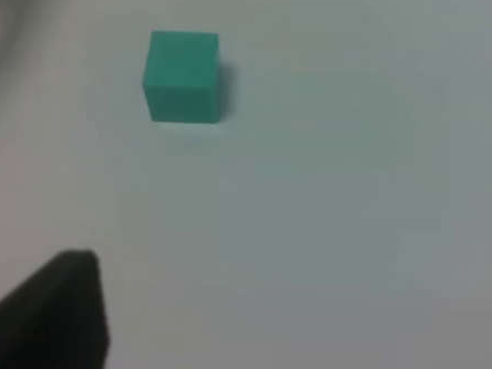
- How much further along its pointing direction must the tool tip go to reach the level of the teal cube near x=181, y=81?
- 0.253 metres
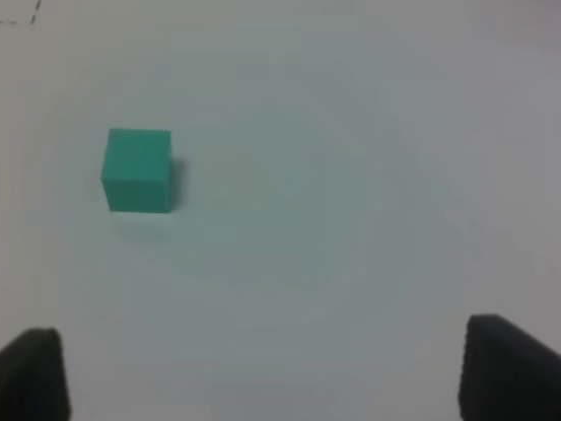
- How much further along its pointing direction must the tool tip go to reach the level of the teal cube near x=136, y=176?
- 0.252 metres
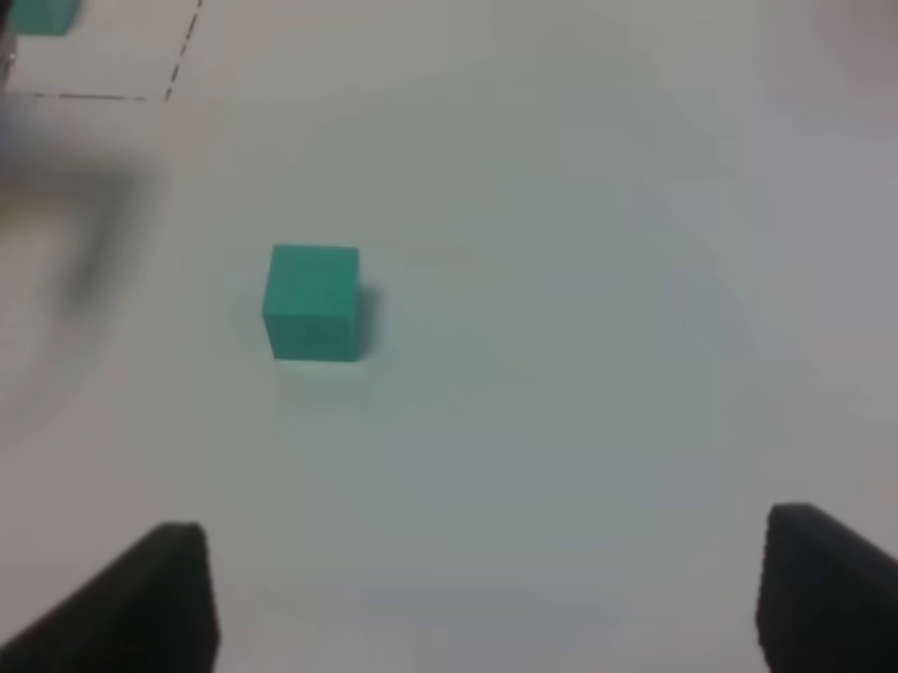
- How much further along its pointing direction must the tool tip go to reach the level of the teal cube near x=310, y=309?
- 0.253 metres
